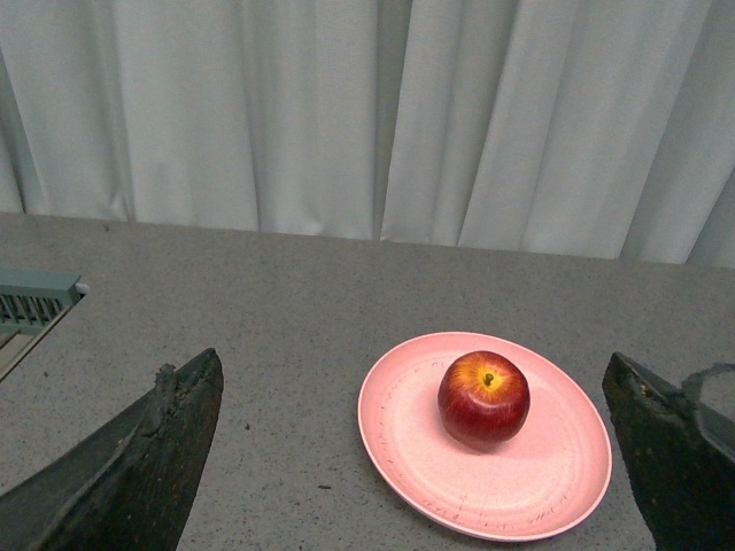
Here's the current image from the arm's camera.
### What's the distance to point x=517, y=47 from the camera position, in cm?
Its depth is about 57.3 centimeters.

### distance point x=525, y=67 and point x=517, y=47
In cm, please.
Just about 2.7 centimeters.

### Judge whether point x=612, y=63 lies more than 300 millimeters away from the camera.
yes

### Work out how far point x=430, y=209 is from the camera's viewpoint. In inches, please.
Roughly 28.5 inches.

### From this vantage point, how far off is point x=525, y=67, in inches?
I'd estimate 23.1 inches.

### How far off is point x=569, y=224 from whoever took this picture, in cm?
Close to 71.6 centimeters.

